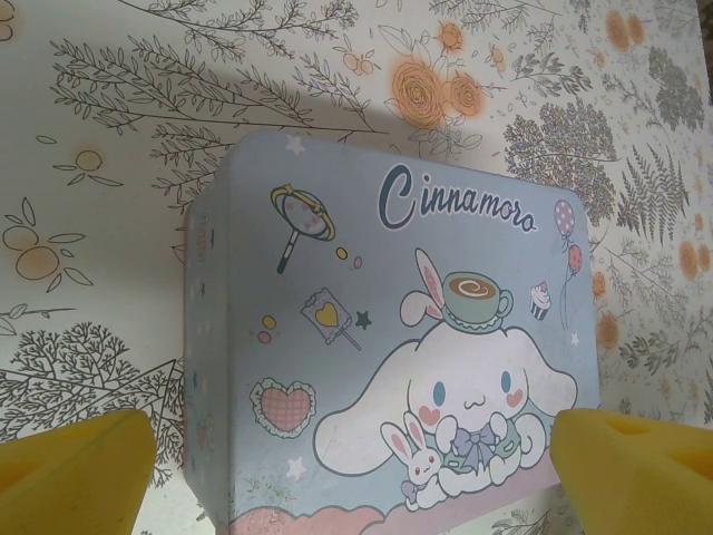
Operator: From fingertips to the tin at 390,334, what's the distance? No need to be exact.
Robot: Approx. 5 cm
